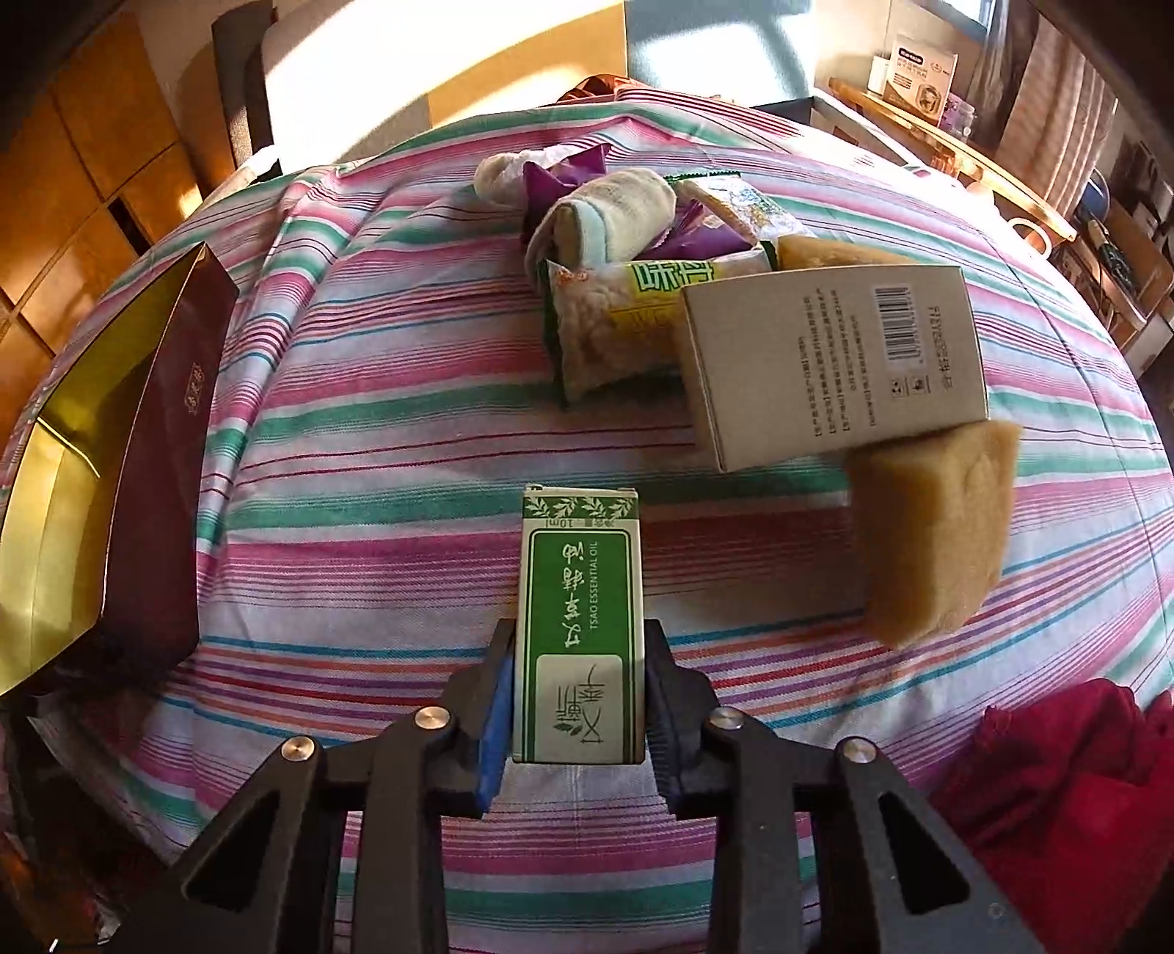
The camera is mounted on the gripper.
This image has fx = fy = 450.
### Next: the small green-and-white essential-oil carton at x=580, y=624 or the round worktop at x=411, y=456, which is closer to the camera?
the small green-and-white essential-oil carton

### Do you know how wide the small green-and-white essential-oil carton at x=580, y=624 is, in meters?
~0.029 m

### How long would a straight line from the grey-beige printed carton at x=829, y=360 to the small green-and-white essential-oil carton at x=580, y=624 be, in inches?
~3.7 in

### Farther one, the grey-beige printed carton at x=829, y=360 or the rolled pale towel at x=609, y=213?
the rolled pale towel

